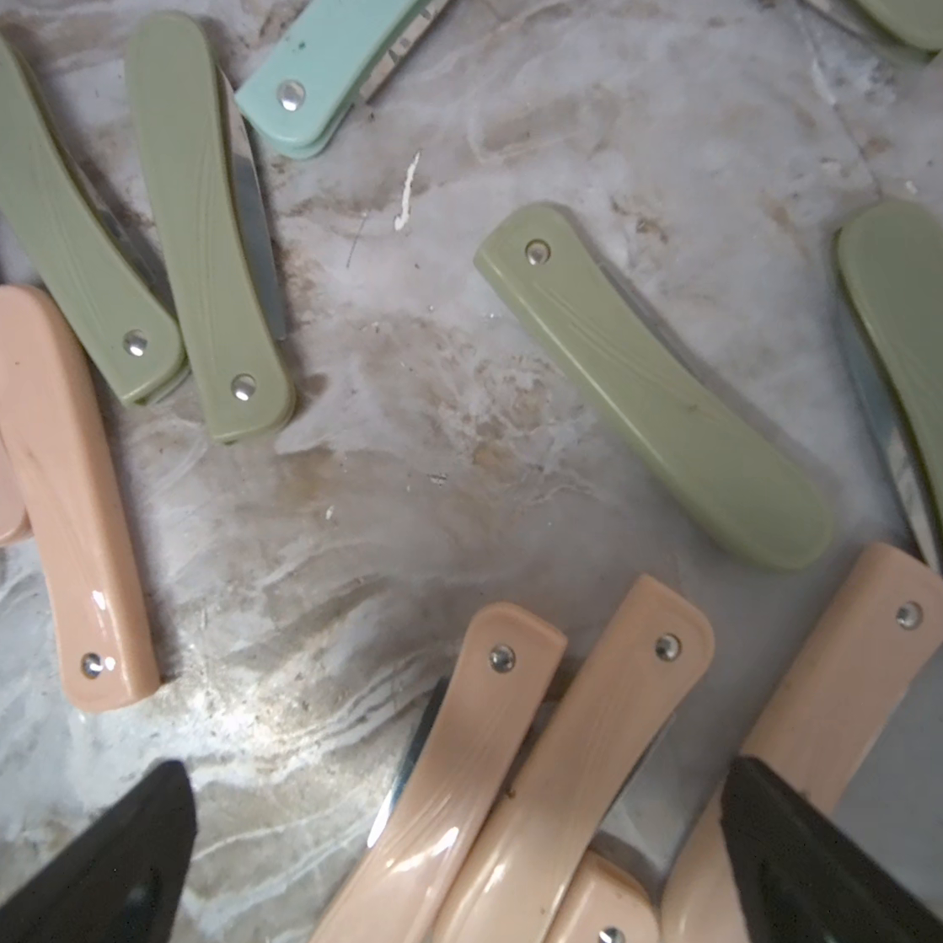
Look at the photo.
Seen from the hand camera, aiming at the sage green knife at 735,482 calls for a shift up.
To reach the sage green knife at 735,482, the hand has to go right.
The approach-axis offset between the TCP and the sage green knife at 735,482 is 48 mm.
